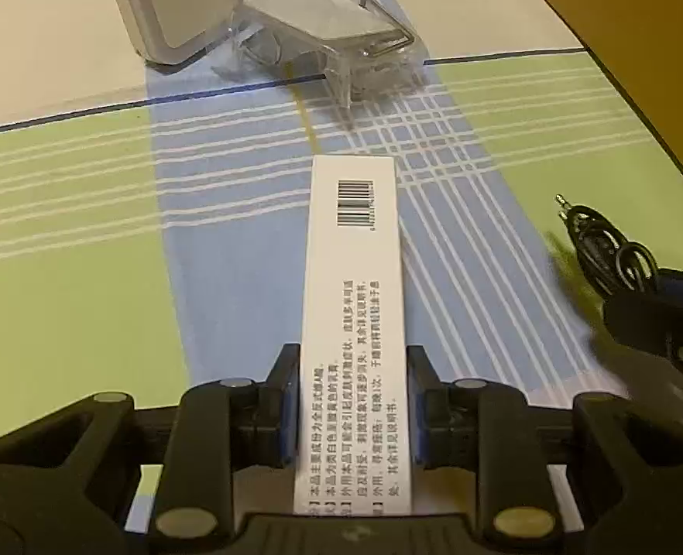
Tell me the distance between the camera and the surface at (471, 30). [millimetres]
Roughly 306 mm.
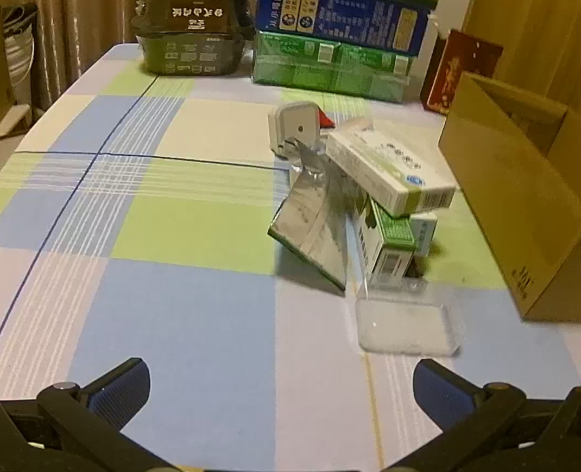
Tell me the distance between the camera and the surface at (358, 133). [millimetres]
Roughly 412 mm.
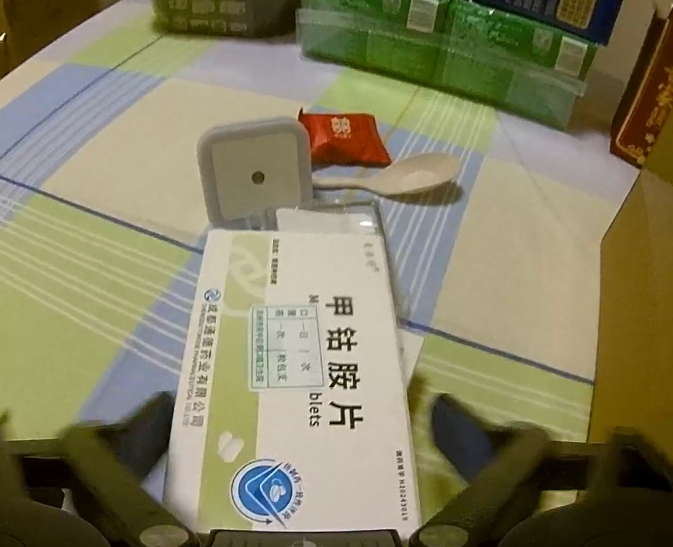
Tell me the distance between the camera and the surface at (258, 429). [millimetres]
Roughly 117 mm.
